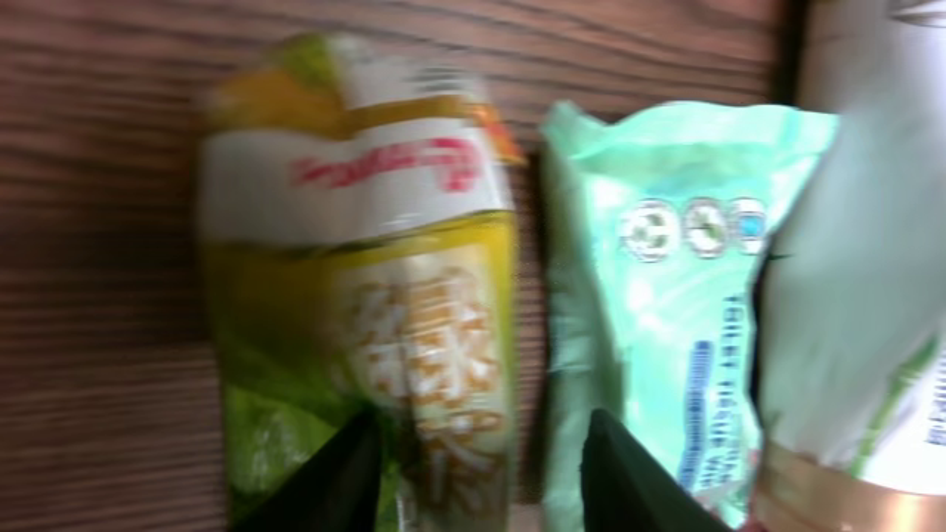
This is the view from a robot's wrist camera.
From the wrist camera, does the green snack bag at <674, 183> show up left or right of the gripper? right
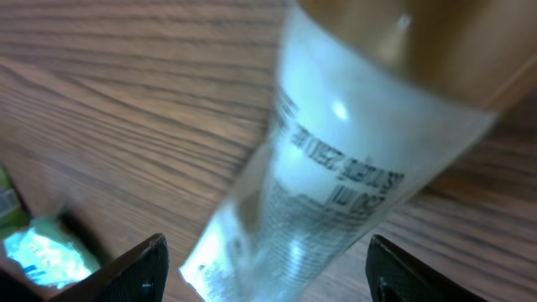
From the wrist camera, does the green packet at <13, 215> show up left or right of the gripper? left
